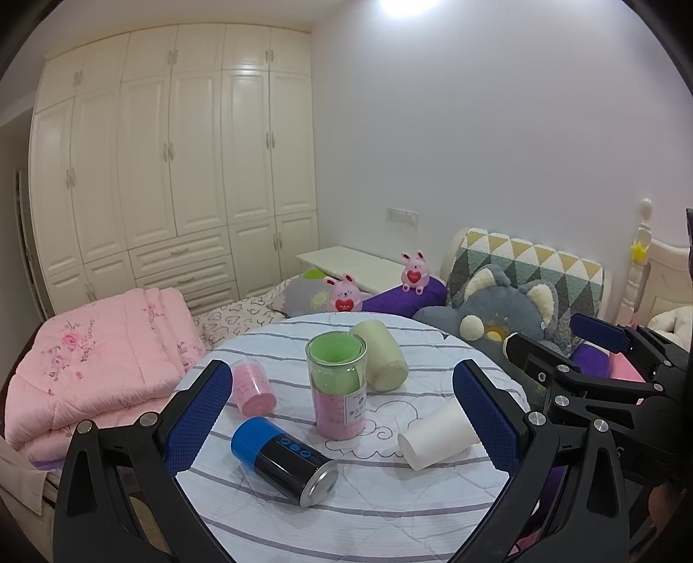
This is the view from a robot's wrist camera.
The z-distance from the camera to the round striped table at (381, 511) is 0.200m.
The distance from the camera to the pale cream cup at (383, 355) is 0.374m.
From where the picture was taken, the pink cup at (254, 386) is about 0.326m away.
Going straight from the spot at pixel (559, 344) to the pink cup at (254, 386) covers 0.930m.
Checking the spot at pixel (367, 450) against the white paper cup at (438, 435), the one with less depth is the white paper cup at (438, 435).
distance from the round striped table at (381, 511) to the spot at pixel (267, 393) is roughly 0.208m
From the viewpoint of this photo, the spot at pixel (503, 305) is 0.782m away.
